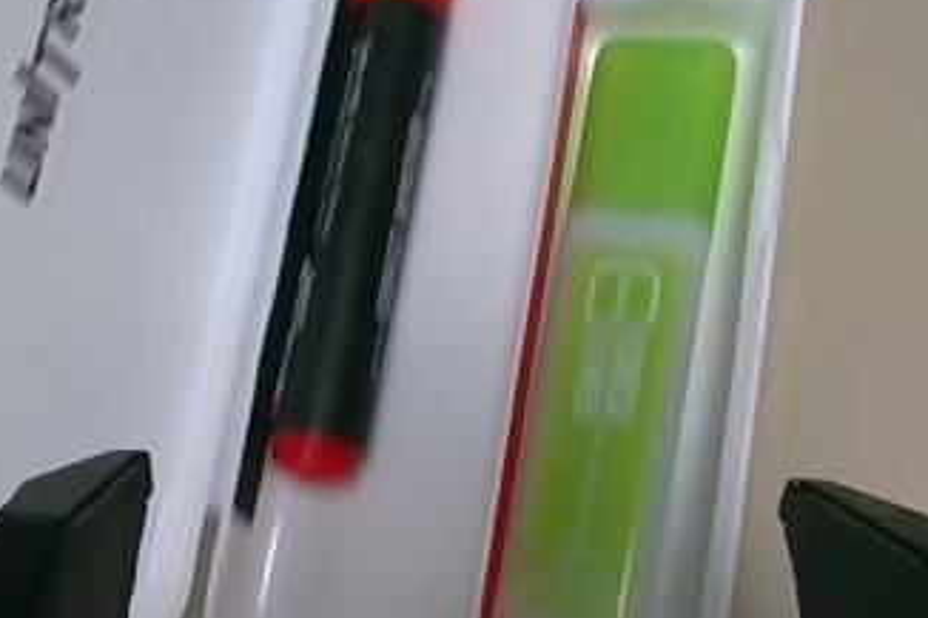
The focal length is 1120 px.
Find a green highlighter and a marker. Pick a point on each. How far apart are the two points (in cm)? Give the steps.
Green highlighter: at (607, 394), depth: about 19.0 cm
Marker: at (399, 1), depth: about 21.4 cm
Difference across the image: about 8.5 cm
Depth difference = 21.4 - 19.0 = 2.4 cm
Distance = sqrt(difference across the image^2 + depth difference^2) = sqrt(8.5^2 + 2.4^2) = 8.8 cm
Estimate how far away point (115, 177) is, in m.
0.193
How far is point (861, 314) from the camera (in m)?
0.190
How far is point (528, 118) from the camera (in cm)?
21.2
